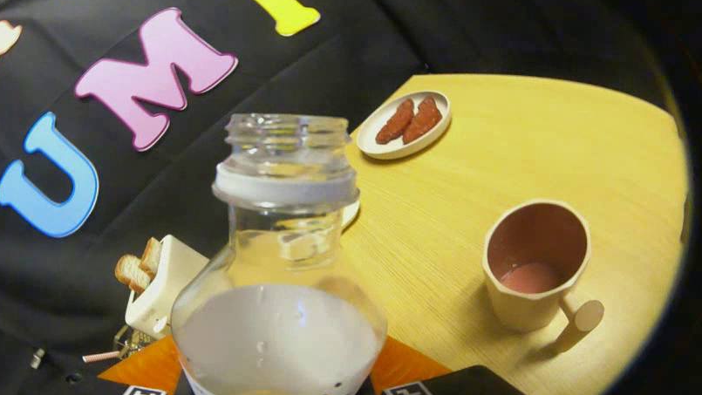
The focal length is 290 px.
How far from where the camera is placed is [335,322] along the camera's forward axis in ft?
0.23

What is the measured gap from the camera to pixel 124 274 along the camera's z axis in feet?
1.07

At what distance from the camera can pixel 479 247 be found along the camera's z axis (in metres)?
0.30

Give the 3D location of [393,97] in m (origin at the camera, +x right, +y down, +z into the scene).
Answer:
(0.150, -0.357, 0.850)

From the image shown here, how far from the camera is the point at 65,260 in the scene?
44.1cm

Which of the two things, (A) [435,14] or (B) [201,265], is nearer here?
(B) [201,265]

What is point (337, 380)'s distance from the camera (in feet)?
0.21

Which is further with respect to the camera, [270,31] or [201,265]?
[270,31]

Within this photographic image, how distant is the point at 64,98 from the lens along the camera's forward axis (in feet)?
1.26

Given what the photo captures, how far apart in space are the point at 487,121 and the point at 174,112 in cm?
67.4

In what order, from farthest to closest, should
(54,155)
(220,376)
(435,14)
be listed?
(435,14)
(54,155)
(220,376)

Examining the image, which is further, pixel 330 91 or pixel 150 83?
pixel 330 91

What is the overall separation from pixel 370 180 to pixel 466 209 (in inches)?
8.66

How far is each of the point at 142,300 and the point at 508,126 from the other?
2.087ft

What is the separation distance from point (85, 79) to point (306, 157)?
767 millimetres

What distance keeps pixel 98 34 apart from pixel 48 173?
44.8 cm

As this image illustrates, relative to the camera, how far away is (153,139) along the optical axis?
543 millimetres

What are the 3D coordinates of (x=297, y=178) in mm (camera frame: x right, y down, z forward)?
(-12, -5, 64)

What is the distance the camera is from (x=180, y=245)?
0.40 meters

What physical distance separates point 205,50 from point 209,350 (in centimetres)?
76.3

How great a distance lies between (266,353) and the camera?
60 mm

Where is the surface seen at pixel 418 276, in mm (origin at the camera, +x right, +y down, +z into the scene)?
(82, 103, 317)

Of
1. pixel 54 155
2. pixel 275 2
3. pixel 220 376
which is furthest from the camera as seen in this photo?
pixel 275 2
